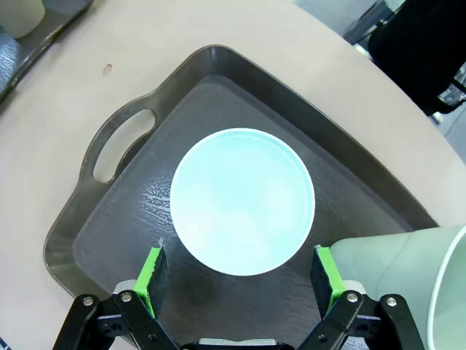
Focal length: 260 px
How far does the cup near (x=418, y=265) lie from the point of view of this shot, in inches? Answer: 4.7 in
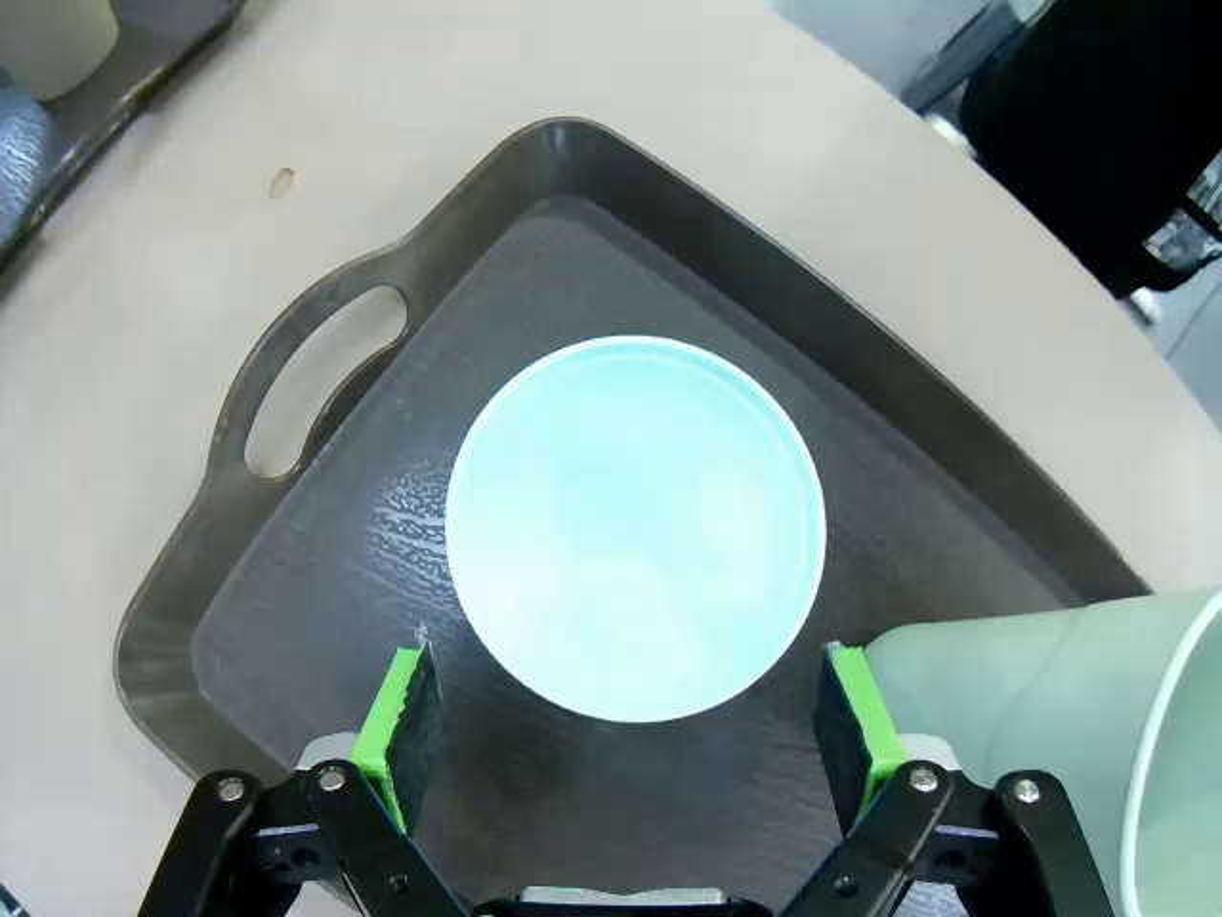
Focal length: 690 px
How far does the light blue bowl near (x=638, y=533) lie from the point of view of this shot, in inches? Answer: 7.8 in
